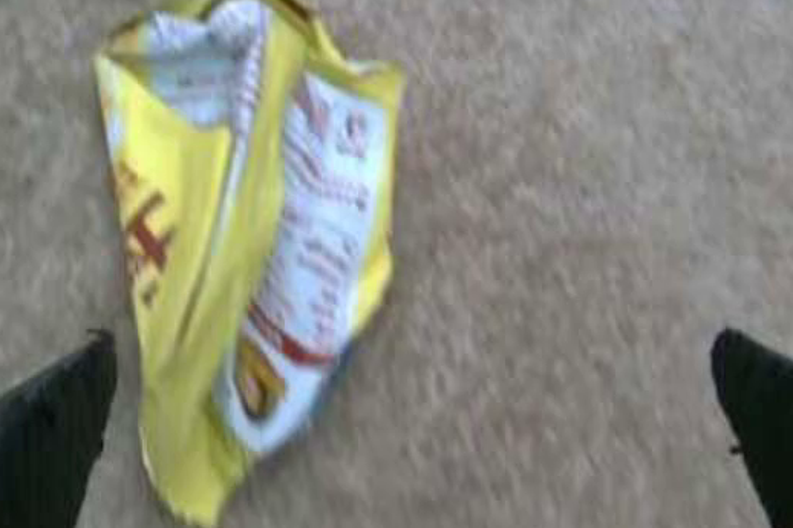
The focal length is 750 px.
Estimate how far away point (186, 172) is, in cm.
17.4
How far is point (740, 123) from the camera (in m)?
0.28
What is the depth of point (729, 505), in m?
0.21
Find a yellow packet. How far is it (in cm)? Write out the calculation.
Pixel: (248, 133)
Edges: (127, 267), (387, 234)
Apparent span = √((387 − 127)² + (267 − 234)²) = 262 px
True span ≈ 6.5 cm
Depth = focal length × true span / apparent span = 750 × 6.5 / 262 = 18.6 cm
